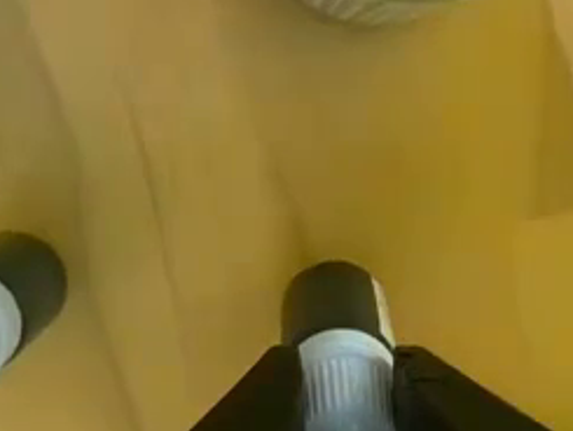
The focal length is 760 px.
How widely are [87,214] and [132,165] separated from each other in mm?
12

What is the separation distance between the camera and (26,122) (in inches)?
5.39

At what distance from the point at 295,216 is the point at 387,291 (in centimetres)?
2.2

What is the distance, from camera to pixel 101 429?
14.8cm

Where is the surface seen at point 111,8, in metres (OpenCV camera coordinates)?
(-0.030, -0.036, 0.133)

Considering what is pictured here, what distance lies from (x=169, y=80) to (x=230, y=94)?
0.036 feet

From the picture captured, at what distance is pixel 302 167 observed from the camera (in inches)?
5.45

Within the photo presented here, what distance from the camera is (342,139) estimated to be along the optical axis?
138 millimetres

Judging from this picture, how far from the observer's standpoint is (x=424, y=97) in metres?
0.136

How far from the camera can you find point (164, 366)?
0.477ft

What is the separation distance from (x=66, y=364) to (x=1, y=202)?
33 millimetres

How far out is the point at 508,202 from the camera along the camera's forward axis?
140mm

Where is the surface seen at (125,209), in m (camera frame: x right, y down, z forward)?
(-0.029, -0.001, 0.140)

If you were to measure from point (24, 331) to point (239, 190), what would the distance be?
1.75 inches

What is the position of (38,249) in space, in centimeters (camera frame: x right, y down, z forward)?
(-4.4, 0.6, 13.6)

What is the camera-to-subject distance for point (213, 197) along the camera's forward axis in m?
0.140

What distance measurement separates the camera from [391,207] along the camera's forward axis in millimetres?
140

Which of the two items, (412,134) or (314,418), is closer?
(314,418)

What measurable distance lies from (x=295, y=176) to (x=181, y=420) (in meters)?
0.053

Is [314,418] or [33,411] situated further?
[33,411]

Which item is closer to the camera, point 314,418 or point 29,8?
point 314,418
